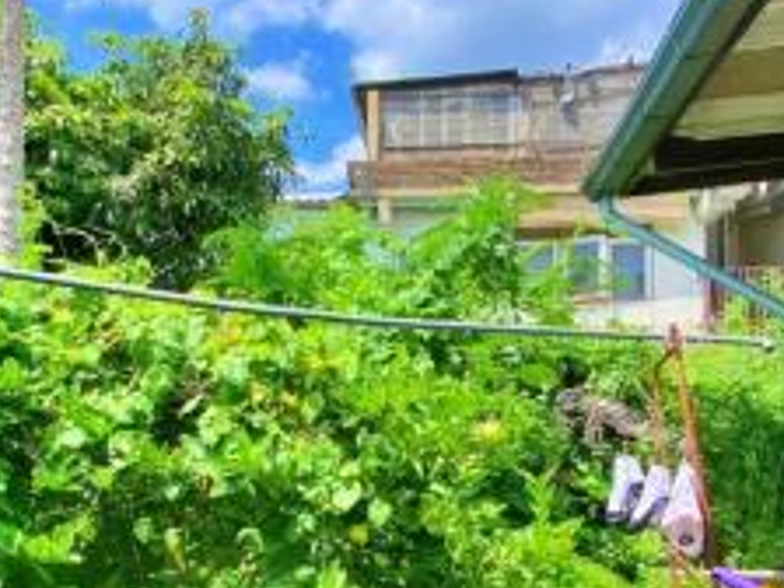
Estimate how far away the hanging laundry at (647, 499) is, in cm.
321.7
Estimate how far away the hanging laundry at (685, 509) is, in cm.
294.7
